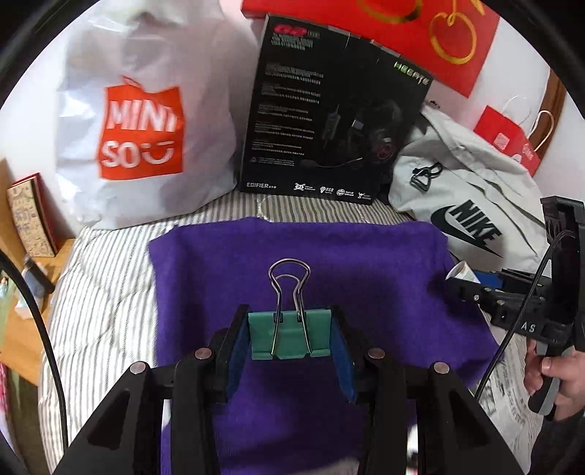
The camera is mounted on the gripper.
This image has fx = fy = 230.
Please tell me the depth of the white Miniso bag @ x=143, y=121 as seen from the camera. 12.1 centimetres.
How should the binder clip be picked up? Grip it gently by its sides.
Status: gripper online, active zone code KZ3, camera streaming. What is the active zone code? The active zone code is KZ3.
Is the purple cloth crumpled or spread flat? The purple cloth is spread flat.
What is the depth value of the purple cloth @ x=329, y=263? 23.9 centimetres.
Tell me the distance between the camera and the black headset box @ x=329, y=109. 21.4 centimetres.
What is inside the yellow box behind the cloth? The box behind the cloth is black, not yellow, and its contents can't be seen.
